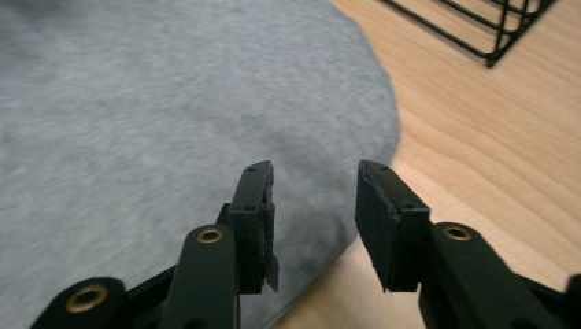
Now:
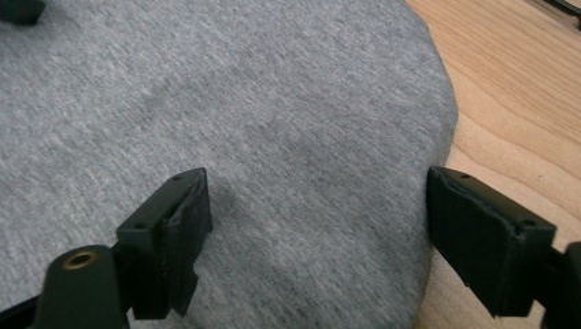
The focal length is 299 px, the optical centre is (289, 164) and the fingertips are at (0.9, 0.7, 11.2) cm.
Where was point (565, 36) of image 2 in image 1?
[478, 70]
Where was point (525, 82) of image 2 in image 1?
[453, 96]
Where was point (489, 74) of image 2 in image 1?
[429, 90]
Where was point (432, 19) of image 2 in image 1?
[389, 54]
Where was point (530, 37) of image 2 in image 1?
[456, 69]
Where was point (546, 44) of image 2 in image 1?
[466, 74]
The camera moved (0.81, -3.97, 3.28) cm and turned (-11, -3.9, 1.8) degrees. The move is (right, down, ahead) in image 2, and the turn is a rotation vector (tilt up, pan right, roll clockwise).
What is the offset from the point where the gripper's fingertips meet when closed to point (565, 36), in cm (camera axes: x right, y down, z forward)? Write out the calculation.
Match in image 1: (478, 70)
Lens distortion: small
Corrected for the turn = (478, 70) rotated by (11, 3.9, -1.8) degrees = (522, -12)
Disparity in y = -12 − 36 = -48 px
Pixels from centre = -12 − 164 = -176 px
Depth = (focal length × move down − pixels from centre × move ahead) ÷ disparity = (299 × (-3.97) − (-176) × 3.28) ÷ (-48) = (-1187.03 − (-577.28)) ÷ (-48) = -609.75 ÷ (-48) = 12.7 cm
Right of the camera = (x − centre x) × depth ÷ focal length = (565 − 289) × 12.7 ÷ 299 = 11.7 cm
Down from the camera = (y − centre y) × depth ÷ focal length = (36 − 164) × 12.7 ÷ 299 = -5.4 cm
From the fingertips = (right, down, depth) − fingertips = (11.7, -5.4, 12.7) − (0.9, 0.7, 11.2) = (10.8, -6.1, 1.5) cm
Is that point where the fingertips would close? no
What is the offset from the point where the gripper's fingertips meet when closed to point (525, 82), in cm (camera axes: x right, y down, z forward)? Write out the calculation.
Match in image 1: (453, 96)
Lens distortion: small
Corrected for the turn = (453, 96) rotated by (11, 3.9, -1.8) degrees = (490, 21)
Disparity in y = 21 − 82 = -61 px
Pixels from centre = 21 − 164 = -143 px
Depth = (focal length × move down − pixels from centre × move ahead) ÷ disparity = (299 × (-3.97) − (-143) × 3.28) ÷ (-61) = (-1187.03 − (-469.04)) ÷ (-61) = -717.99 ÷ (-61) = 11.8 cm
Right of the camera = (x − centre x) × depth ÷ focal length = (525 − 289) × 11.8 ÷ 299 = 9.3 cm
Down from the camera = (y − centre y) × depth ÷ focal length = (82 − 164) × 11.8 ÷ 299 = -3.2 cm
From the fingertips = (right, down, depth) − fingertips = (9.3, -3.2, 11.8) − (0.9, 0.7, 11.2) = (8.4, -3.9, 0.6) cm
Is that point where the fingertips would close? no
